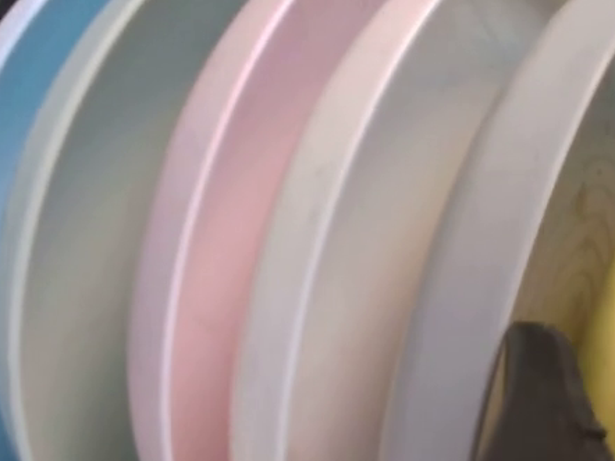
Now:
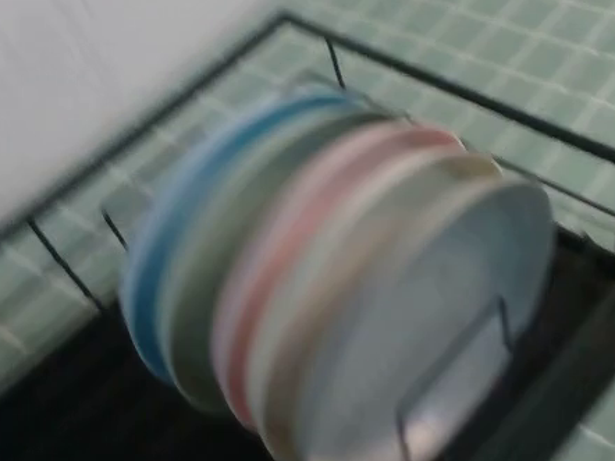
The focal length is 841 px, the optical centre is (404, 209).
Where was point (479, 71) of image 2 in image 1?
out of view
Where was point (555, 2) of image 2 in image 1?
out of view
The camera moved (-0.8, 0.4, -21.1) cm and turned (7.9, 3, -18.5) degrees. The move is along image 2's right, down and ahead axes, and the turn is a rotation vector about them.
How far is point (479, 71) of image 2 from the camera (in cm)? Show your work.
In image 1: out of view, so can't triangulate
Depth by eye ≈ 65.6 cm
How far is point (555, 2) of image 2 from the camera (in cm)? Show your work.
In image 1: out of view, so can't triangulate
Depth by eye ≈ 69.0 cm
